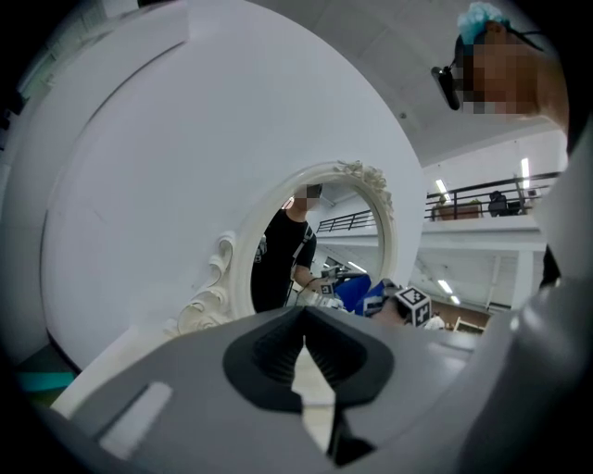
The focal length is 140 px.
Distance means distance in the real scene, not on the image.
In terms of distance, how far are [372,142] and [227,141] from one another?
56.5 centimetres

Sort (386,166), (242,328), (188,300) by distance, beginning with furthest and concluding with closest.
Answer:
1. (386,166)
2. (188,300)
3. (242,328)

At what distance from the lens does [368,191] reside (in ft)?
1.501

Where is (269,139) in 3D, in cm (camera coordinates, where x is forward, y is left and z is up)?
(34.1, 8.9, 27.4)

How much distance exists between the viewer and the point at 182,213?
27.9 centimetres

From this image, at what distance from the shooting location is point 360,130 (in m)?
0.478

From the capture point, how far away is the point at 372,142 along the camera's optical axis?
1.634 feet

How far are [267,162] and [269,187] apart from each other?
7.1 cm

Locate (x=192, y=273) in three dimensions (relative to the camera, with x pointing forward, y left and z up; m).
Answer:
(0.286, 0.265, -0.090)

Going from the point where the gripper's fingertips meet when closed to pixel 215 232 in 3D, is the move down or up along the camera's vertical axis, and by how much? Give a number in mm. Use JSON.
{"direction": "up", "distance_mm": 63}

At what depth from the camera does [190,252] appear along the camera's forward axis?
11.19 inches

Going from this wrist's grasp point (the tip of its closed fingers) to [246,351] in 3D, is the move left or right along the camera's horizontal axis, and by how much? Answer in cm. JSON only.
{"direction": "left", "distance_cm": 3.2}

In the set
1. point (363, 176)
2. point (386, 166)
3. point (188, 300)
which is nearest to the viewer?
point (188, 300)

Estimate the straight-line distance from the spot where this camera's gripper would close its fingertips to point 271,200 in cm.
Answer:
27.1

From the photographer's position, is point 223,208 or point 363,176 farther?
point 363,176

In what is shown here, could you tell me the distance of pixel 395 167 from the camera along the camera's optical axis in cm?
55.9

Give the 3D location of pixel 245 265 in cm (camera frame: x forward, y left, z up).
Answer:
(30.6, 12.9, -6.5)

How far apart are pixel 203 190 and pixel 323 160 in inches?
13.53

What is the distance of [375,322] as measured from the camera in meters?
0.071

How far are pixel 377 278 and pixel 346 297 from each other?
0.536 feet

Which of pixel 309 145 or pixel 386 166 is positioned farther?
pixel 386 166

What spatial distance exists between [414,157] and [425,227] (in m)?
2.215

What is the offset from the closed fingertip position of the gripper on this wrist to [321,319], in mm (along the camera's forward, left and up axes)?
(-25, -6, -2)

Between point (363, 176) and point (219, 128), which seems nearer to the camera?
point (219, 128)

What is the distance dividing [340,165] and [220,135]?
1.185ft

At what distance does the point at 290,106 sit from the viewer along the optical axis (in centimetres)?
37.5

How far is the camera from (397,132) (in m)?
0.613
